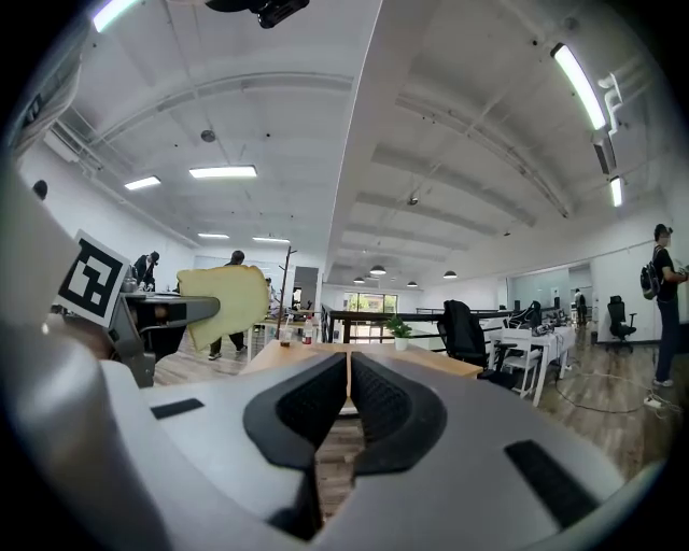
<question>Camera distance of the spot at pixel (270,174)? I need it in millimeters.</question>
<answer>Close to 3088 mm.</answer>
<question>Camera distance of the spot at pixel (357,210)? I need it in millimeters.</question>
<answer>Close to 4482 mm.</answer>
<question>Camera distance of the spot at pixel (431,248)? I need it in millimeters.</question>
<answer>Close to 6274 mm.</answer>
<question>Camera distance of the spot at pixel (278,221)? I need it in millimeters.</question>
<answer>Close to 5162 mm.</answer>
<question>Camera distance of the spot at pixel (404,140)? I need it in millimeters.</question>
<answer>Close to 2136 mm.</answer>
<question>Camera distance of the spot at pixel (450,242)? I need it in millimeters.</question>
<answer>Close to 5781 mm.</answer>
